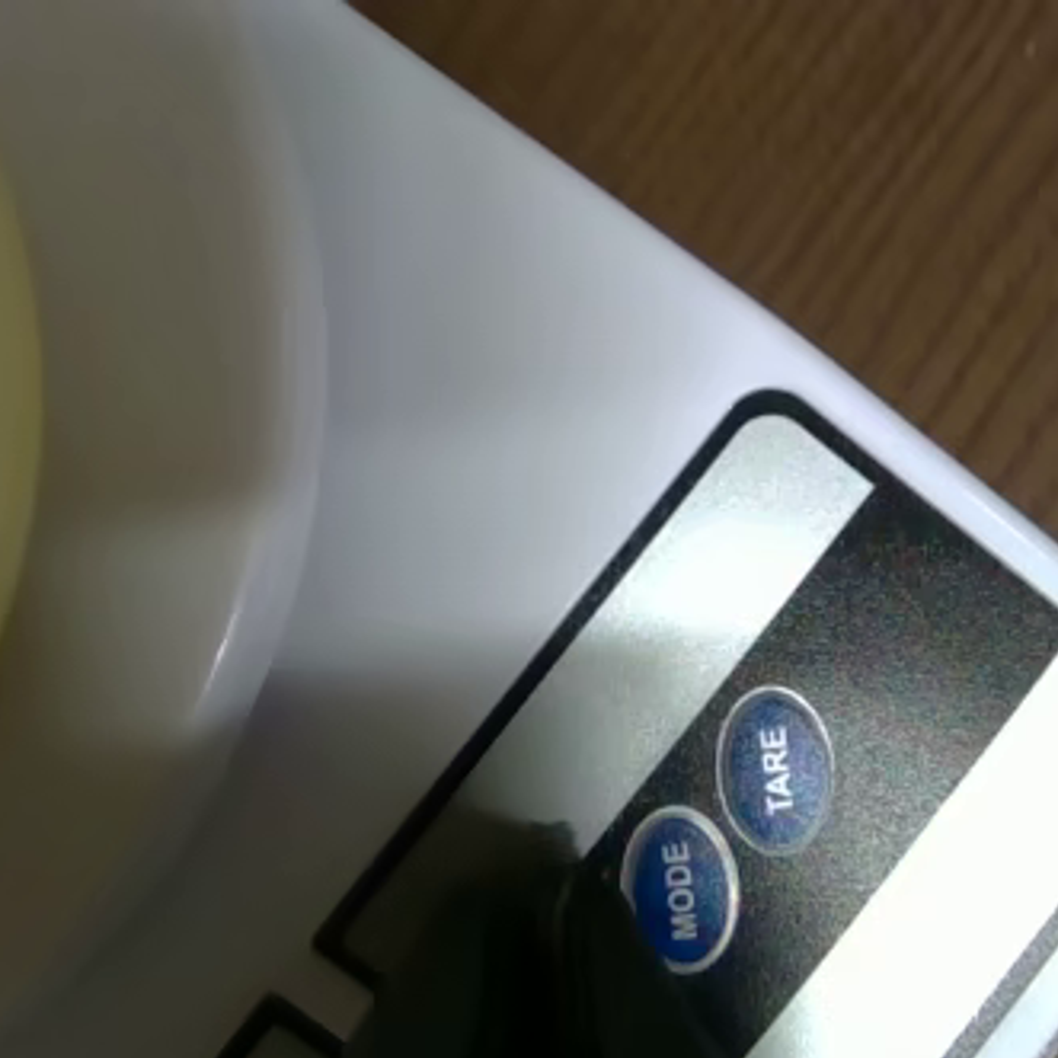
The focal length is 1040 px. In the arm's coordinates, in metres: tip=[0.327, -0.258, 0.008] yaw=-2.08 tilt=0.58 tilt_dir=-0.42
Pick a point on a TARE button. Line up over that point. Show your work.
TARE button: at (771, 739)
Going straight down, the gripper lands at: (525, 941)
Gap right in the image ≈ 0.023 m
Gap up in the image ≈ 0.019 m
Image right, in the arm's axes = (cos(yaw), sin(yaw)) = (cos(-2.08), sin(-2.08)) = (-0.487, -0.873)
Image up, in the arm's axes = (-sin(yaw), cos(yaw)) = (0.873, -0.487)
Move = gap right * image right + gap up * image up = 0.023 * (-0.487, -0.873) + 0.019 * (0.873, -0.487) = (0.005, -0.029) m
Target = tip + move = (0.327, -0.258) + (0.005, -0.029) = (0.332, -0.287) m
Distance to move = sqrt(0.005^2 + (-0.029)^2) = 0.029 m
Lined up already (within 0.02 m)? 0.029 >= 0.02, so no
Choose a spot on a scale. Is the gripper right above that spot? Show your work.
Scale: at (688, 628)
Going straight down, the gripper lands at: (525, 941)
Gap right in the image ≈ 0.015 m
Gap up in the image ≈ 0.029 m
Image right, in the arm's axes = (cos(yaw), sin(yaw)) = (cos(-2.08), sin(-2.08)) = (-0.487, -0.873)
Image up, in the arm's axes = (-sin(yaw), cos(yaw)) = (0.873, -0.487)
Move = gap right * image right + gap up * image up = 0.015 * (-0.487, -0.873) + 0.029 * (0.873, -0.487) = (0.018, -0.027) m
Target = tip + move = (0.327, -0.258) + (0.018, -0.027) = (0.345, -0.285) m
Distance to move = sqrt(0.018^2 + (-0.027)^2) = 0.032 m
Lined up (within 0.02 m)? 0.032 >= 0.02, so no
